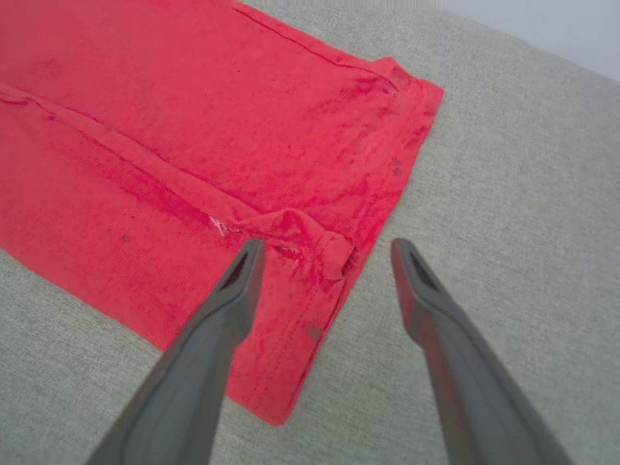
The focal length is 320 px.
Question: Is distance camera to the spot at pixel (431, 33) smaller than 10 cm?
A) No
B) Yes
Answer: A) No

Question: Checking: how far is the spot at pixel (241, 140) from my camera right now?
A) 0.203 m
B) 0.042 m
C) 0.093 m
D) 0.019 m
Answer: A) 0.203 m

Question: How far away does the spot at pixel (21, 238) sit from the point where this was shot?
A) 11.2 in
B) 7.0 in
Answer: B) 7.0 in

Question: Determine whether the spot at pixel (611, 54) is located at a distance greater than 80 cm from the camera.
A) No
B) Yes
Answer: A) No

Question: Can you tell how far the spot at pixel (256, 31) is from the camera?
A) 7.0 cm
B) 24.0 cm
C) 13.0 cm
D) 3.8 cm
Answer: B) 24.0 cm

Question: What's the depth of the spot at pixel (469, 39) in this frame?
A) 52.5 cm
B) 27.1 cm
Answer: B) 27.1 cm

